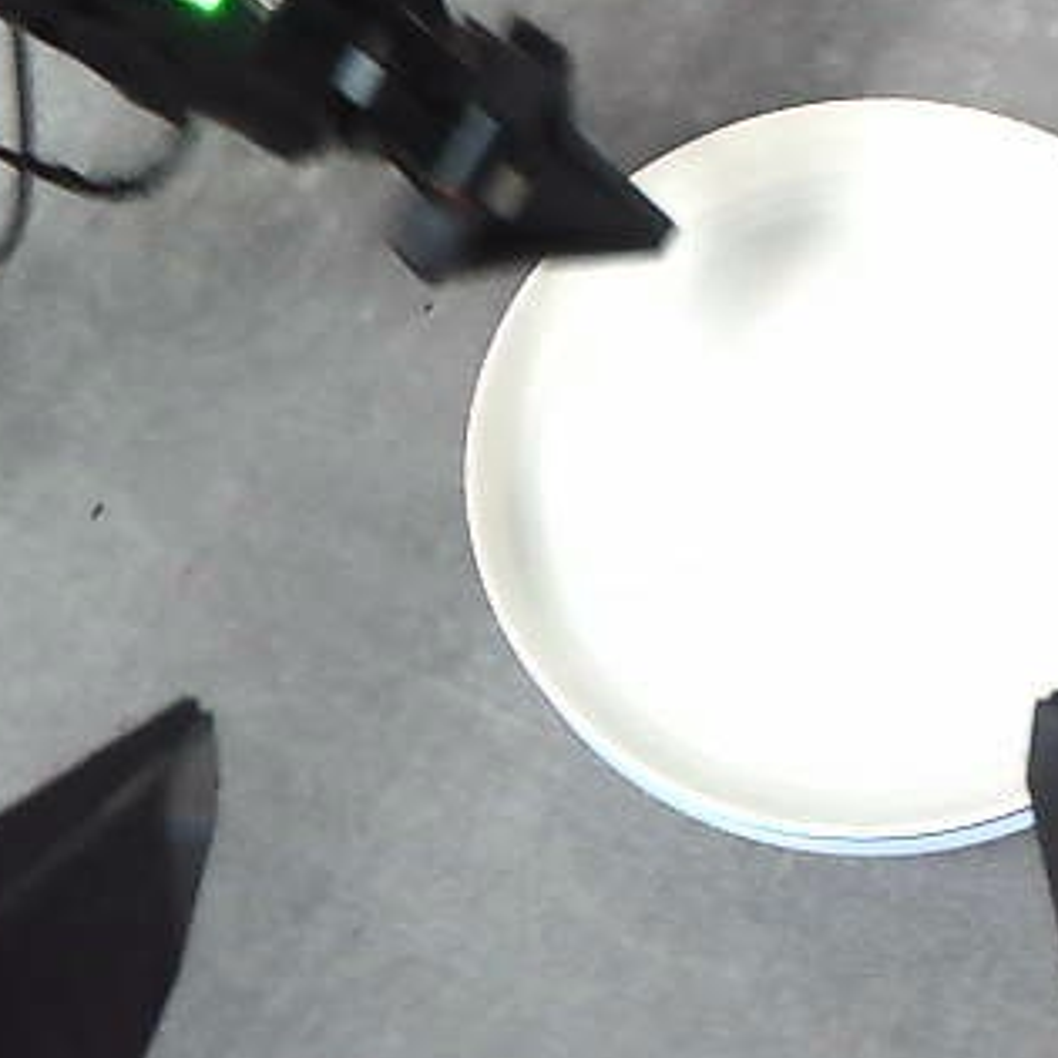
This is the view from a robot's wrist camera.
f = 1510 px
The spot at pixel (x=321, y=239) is 0.00 meters above the table.
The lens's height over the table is 0.37 meters.
